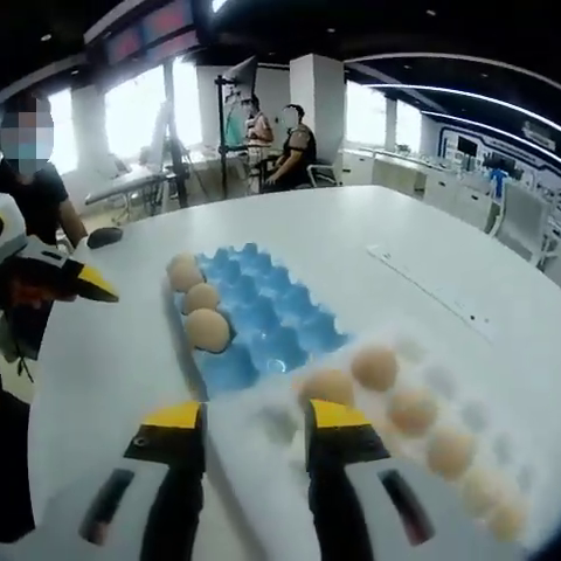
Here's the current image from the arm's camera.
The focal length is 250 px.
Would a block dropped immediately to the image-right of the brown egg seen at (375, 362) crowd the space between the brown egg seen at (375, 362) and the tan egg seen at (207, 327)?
no
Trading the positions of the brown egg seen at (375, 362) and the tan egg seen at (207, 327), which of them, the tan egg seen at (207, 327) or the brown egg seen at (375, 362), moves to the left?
the brown egg
